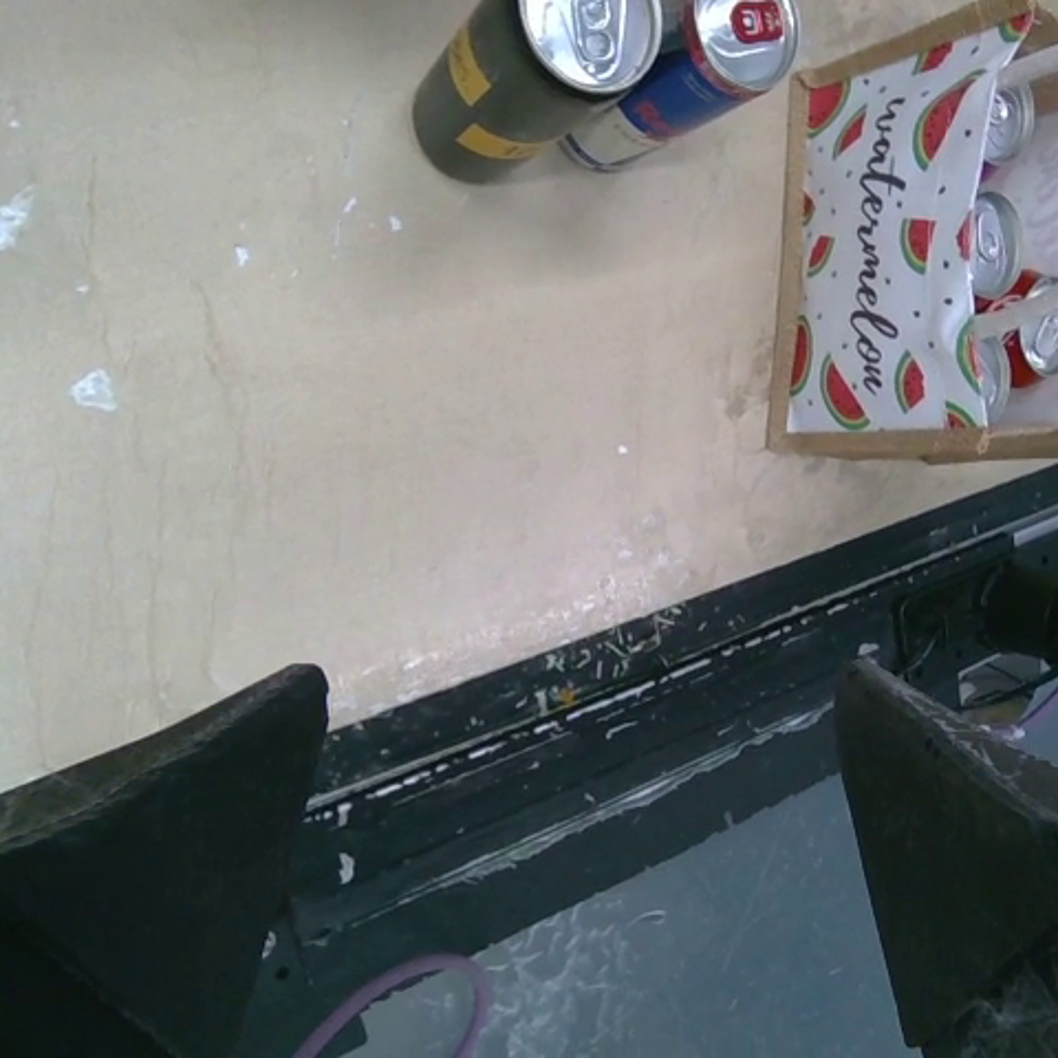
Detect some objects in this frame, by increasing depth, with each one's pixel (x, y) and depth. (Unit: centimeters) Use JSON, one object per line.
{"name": "dark green can", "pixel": [519, 76], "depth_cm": 29.8}
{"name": "blue and silver can", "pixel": [728, 54], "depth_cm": 33.1}
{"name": "silver can", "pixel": [1010, 124], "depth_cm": 43.3}
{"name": "silver can", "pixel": [997, 225], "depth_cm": 43.4}
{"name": "silver can", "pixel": [992, 360], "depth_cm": 45.3}

